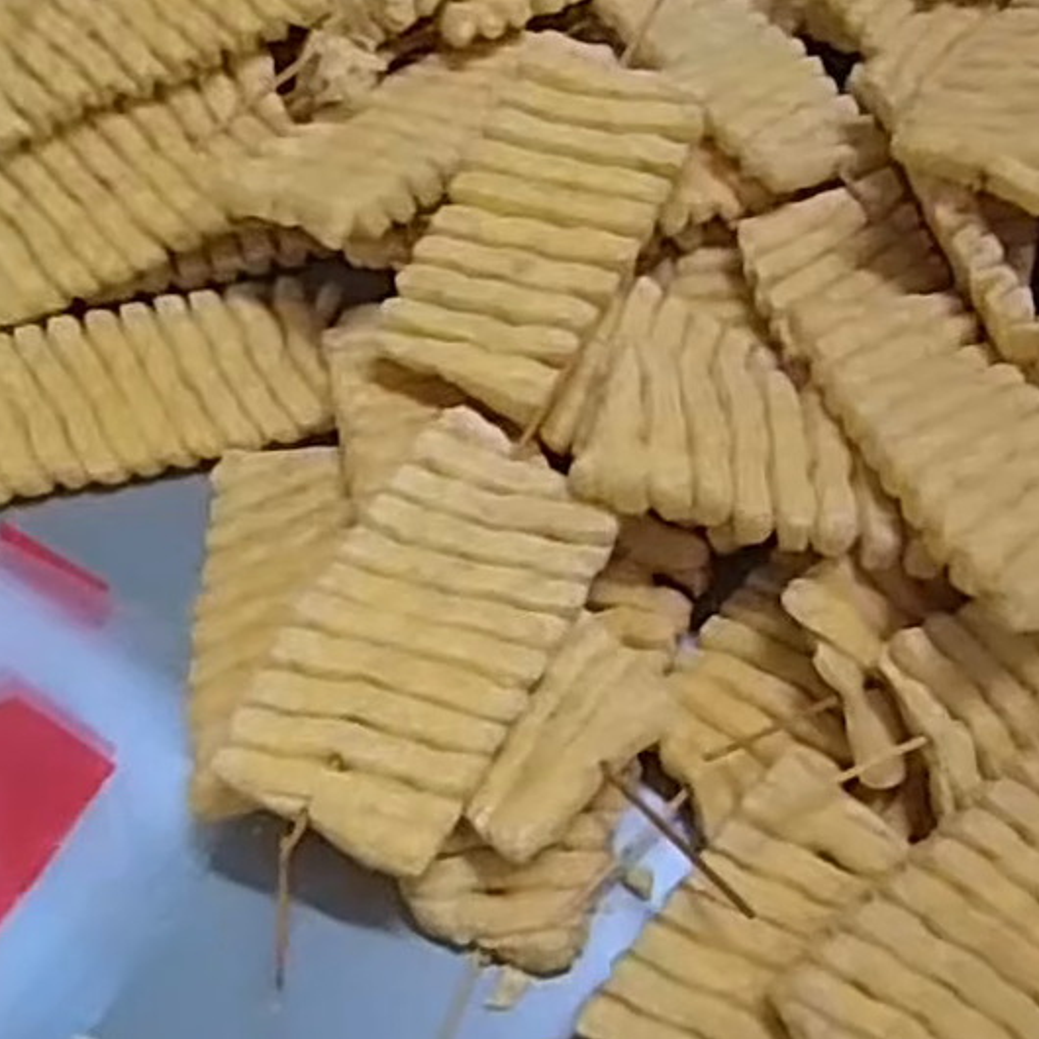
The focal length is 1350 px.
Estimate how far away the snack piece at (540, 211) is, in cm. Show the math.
Edges: (628, 67), (449, 395)
Actual span ≈ 14.7 cm
Span in pixels = √((628 − 449)² + (395 − 67)²) = 374 px
Distance = focal length × actual span ÷ span in pixels = 1350 × 14.7 ÷ 374 = 53.1 cm
